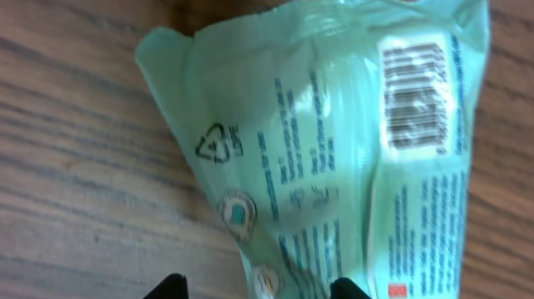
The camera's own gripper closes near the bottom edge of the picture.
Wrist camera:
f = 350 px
Q: whats the distance gripper tips -> the pale green wipes packet at <315, 94>
Answer in meters.
A: approx. 0.055 m
